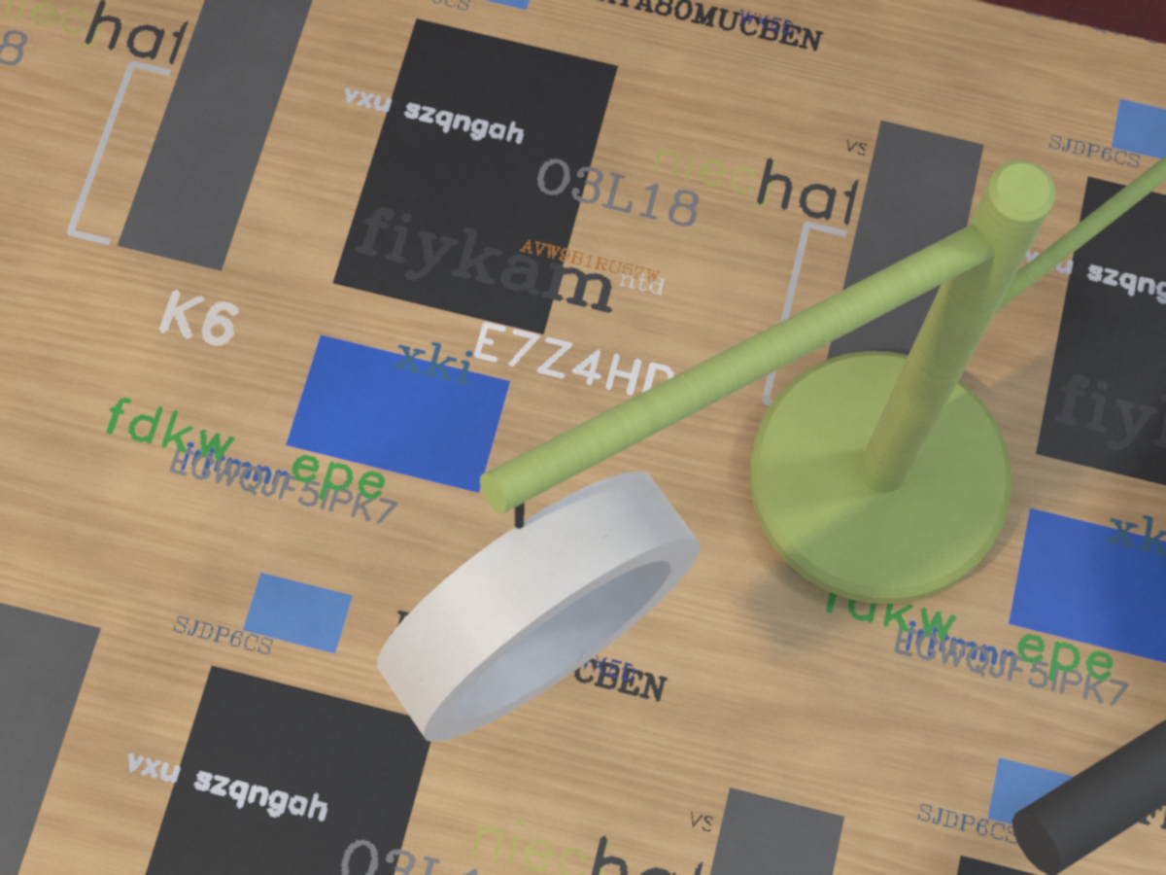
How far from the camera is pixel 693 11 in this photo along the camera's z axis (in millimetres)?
909

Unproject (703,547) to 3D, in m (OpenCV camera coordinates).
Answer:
(0.047, 0.043, 0.829)

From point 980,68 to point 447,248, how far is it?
0.782ft

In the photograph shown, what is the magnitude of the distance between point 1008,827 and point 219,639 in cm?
30.3

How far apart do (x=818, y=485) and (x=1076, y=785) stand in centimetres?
19.5

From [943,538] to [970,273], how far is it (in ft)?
0.66

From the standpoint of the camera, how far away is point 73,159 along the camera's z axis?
0.88 m

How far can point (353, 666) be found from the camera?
0.81 m

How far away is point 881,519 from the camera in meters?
0.82

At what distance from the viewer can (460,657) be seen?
22.80 inches

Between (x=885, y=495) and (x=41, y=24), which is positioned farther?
(x=41, y=24)

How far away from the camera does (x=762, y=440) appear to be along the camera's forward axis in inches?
32.68

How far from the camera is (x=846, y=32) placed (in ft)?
2.98

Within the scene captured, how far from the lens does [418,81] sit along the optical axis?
89.4 centimetres

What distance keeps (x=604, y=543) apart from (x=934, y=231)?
0.34m

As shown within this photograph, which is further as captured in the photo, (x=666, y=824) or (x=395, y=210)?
(x=395, y=210)

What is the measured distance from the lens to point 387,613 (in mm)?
817

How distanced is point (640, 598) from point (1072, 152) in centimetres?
34.9

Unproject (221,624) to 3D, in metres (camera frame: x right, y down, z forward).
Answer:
(-0.137, 0.071, 0.813)

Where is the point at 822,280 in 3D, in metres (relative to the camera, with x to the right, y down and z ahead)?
(0.097, -0.063, 0.869)
